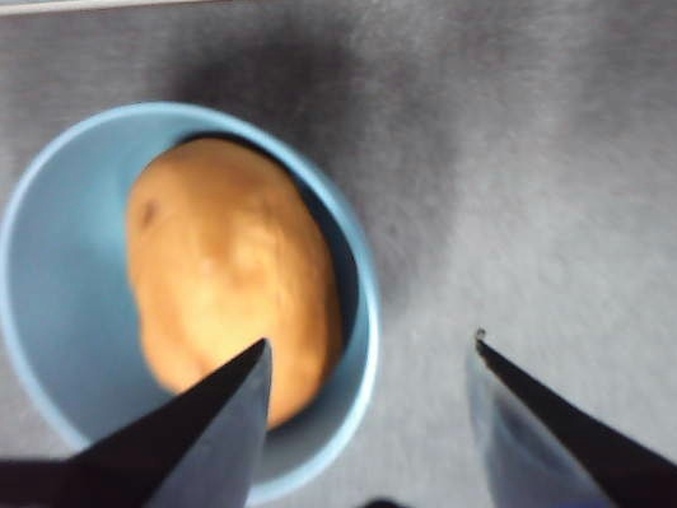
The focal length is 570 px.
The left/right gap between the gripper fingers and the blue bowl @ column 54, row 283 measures 10.5 cm left.
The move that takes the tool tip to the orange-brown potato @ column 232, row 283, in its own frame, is 4.1 cm left, 0.2 cm up and 3.3 cm forward.
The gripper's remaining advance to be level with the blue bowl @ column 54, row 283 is 5.6 cm.
